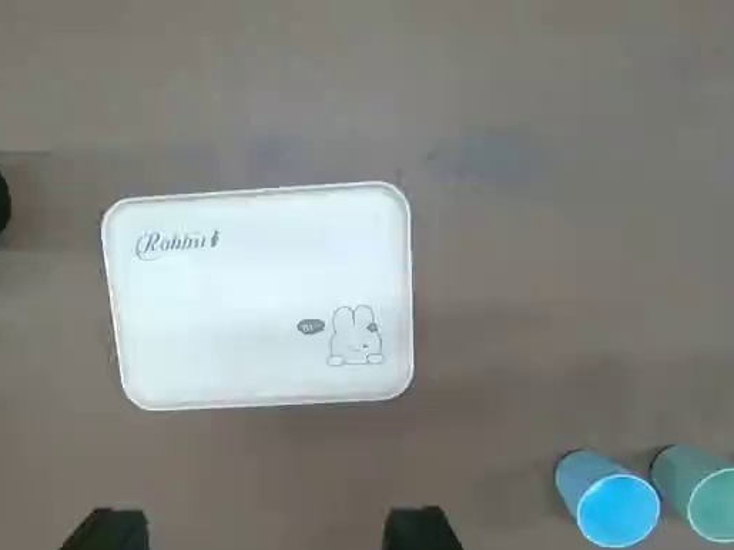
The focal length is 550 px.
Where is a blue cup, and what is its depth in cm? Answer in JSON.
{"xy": [613, 505], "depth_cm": 52.6}
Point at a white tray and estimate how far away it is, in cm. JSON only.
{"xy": [255, 298], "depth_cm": 56.8}
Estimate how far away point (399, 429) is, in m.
0.595
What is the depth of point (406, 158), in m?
0.535
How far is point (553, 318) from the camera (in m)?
0.564
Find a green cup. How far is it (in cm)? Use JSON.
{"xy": [709, 490], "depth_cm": 51.6}
